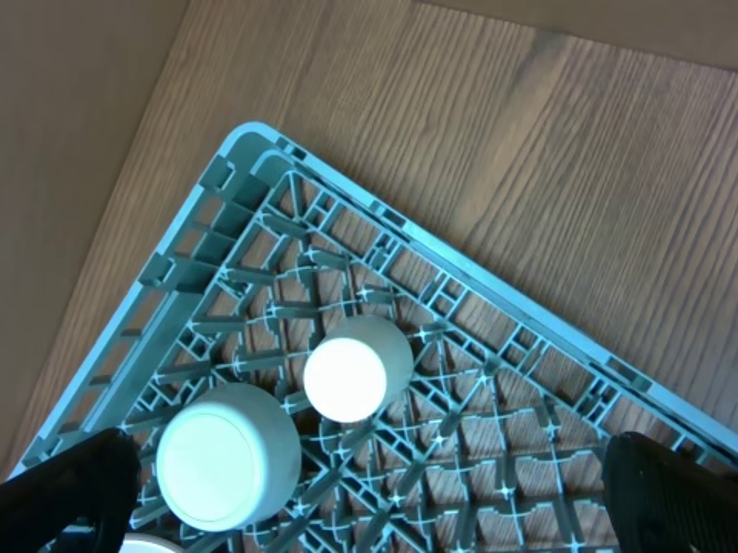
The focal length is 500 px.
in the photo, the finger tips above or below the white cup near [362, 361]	below
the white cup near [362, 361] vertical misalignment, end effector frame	0.118 m down
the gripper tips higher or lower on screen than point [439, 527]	higher
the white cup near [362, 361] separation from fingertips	0.236 m
